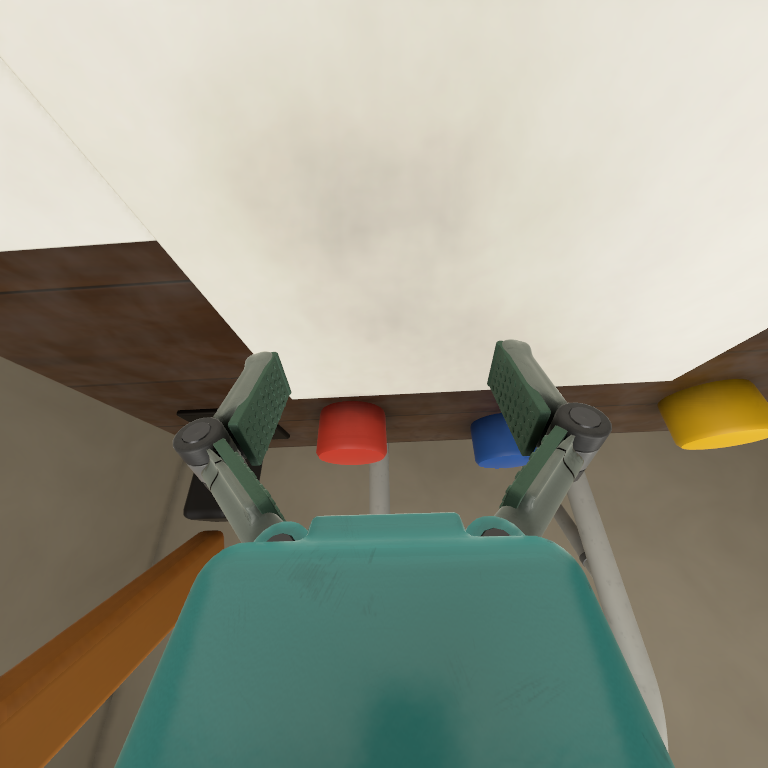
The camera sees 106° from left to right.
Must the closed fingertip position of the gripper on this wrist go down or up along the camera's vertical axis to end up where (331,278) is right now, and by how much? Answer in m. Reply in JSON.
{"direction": "up", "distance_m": 0.064}

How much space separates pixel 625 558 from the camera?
1548 mm

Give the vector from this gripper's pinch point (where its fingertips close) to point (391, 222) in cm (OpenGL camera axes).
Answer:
(0.3, 8.3, -2.6)

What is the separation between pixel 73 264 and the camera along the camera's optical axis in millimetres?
194

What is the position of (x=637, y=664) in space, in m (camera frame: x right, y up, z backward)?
(0.505, -0.558, -0.575)

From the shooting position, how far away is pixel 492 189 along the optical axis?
148 millimetres

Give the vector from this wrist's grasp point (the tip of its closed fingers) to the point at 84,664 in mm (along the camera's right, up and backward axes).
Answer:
(-212, -205, -67)

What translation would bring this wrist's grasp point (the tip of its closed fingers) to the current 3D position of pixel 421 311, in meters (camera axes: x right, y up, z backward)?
(0.028, 0.050, -0.094)

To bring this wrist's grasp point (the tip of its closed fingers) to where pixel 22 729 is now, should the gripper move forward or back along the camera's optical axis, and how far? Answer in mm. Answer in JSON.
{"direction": "forward", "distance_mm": 33}

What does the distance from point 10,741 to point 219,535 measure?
0.200 metres

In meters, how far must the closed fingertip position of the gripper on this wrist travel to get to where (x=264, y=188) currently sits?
0.109

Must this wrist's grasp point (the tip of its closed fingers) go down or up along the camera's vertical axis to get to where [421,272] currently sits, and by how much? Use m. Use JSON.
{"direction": "up", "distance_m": 0.067}

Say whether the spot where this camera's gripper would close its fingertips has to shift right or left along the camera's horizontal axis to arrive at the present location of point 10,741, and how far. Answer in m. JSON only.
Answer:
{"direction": "left", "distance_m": 0.213}

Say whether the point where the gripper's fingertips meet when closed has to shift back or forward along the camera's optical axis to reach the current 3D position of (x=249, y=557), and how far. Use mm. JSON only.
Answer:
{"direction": "back", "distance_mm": 84}

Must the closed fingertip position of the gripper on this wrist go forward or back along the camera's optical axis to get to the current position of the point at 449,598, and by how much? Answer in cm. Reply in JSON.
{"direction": "back", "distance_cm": 9.1}

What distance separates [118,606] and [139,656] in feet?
0.160

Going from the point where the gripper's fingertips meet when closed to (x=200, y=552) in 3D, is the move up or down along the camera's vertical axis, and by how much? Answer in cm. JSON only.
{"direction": "down", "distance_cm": 19.9}

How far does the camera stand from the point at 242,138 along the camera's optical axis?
126 millimetres

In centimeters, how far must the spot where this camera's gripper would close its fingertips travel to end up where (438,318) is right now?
12.0
